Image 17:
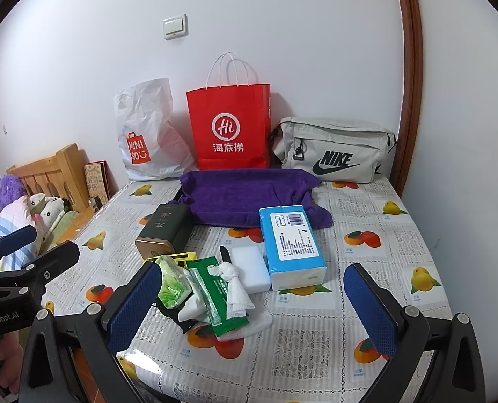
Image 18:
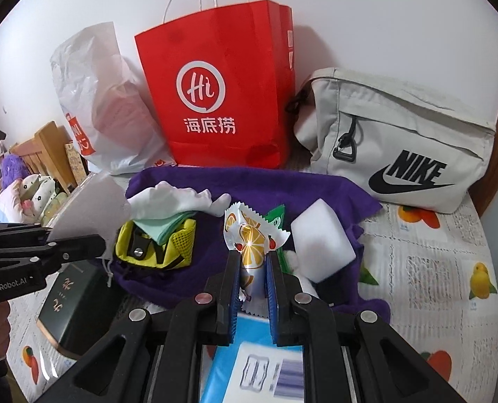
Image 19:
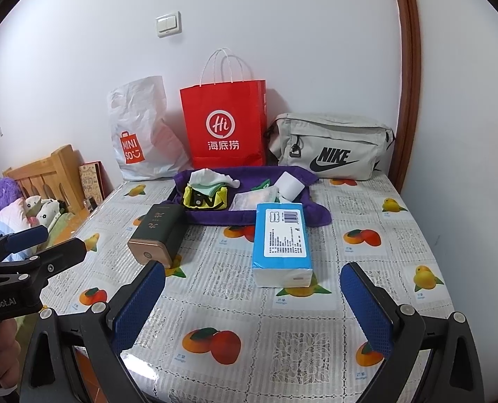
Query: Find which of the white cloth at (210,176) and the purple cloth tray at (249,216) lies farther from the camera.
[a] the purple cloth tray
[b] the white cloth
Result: [b] the white cloth
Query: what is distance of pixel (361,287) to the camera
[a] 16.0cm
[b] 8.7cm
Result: [b] 8.7cm
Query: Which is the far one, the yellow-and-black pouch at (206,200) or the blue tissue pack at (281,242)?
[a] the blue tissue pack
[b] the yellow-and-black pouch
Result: [b] the yellow-and-black pouch
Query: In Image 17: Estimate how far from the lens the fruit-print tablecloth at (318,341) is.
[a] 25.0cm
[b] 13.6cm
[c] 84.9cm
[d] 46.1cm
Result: [a] 25.0cm
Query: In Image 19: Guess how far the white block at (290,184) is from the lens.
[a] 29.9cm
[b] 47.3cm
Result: [b] 47.3cm
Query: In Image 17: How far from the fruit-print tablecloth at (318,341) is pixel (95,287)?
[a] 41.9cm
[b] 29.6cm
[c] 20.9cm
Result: [a] 41.9cm
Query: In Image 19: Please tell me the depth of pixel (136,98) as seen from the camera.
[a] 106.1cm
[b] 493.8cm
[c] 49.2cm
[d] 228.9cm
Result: [c] 49.2cm
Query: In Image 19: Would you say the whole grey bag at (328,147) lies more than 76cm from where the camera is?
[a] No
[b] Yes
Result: [a] No
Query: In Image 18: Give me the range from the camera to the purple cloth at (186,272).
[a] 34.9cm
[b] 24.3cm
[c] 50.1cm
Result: [b] 24.3cm
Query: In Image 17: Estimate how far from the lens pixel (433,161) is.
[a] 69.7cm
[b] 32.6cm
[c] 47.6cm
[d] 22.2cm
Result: [c] 47.6cm
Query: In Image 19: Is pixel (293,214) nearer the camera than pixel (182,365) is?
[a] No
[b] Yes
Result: [a] No
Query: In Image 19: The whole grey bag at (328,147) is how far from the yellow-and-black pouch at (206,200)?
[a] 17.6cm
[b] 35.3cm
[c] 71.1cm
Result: [b] 35.3cm
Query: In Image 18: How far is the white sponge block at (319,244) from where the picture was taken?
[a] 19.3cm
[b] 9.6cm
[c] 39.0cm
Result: [a] 19.3cm
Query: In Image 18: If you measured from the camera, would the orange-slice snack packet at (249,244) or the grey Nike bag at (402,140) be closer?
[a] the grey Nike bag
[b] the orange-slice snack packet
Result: [b] the orange-slice snack packet
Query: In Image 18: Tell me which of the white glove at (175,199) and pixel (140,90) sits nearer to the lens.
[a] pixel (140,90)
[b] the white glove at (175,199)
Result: [b] the white glove at (175,199)
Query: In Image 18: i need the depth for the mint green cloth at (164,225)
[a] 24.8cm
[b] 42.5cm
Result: [a] 24.8cm
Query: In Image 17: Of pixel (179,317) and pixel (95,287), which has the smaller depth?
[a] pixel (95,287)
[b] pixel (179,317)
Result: [b] pixel (179,317)
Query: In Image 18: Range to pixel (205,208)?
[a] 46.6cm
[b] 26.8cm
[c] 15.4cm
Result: [b] 26.8cm
